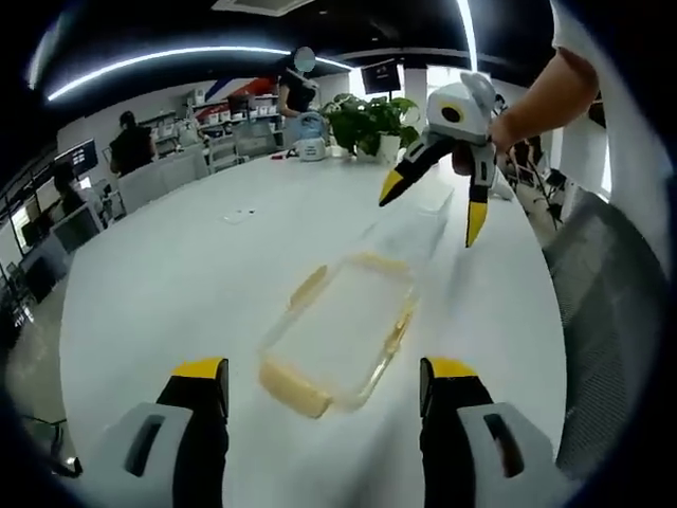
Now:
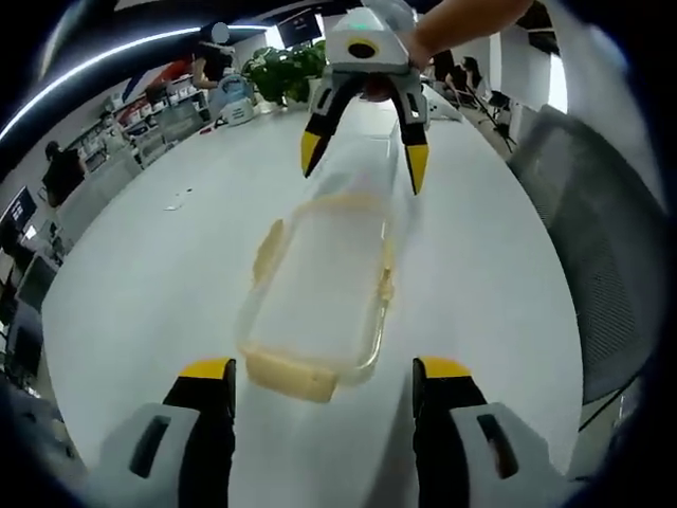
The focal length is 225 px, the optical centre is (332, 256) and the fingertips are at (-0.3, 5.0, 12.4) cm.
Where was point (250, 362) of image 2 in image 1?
[264, 369]
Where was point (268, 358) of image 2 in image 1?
[279, 369]
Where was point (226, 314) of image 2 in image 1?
[256, 327]
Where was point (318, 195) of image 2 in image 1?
[364, 251]
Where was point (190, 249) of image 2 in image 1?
[239, 264]
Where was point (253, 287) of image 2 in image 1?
[285, 312]
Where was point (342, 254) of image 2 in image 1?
[367, 306]
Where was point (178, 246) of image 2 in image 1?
[228, 257]
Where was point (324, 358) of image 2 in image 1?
[325, 382]
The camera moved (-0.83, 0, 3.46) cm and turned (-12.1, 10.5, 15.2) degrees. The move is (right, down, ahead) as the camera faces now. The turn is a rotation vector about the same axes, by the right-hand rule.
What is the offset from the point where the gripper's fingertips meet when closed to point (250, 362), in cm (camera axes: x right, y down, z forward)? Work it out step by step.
In image 1: (264, 369)
Lens distortion: too large to triangulate
Depth by eye ~ 13.5 cm
Right of the camera ~ -5.7 cm
Down from the camera ~ 7.3 cm
From the fingertips = (right, down, depth) - fingertips = (-5.7, 7.3, 13.5) - (-0.3, 5.0, 12.4) = (-5.4, 2.3, 1.1) cm
Is that point where the fingertips would close? no
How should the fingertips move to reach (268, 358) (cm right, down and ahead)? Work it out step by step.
In image 1: (279, 369)
Lens distortion: too large to triangulate
Depth by eye ~ 13.5 cm
Right of the camera ~ -4.3 cm
Down from the camera ~ 6.8 cm
From the fingertips = (right, down, depth) - fingertips = (-4.3, 6.8, 13.5) - (-0.3, 5.0, 12.4) = (-4.0, 1.8, 1.1) cm
Is that point where the fingertips would close? maybe
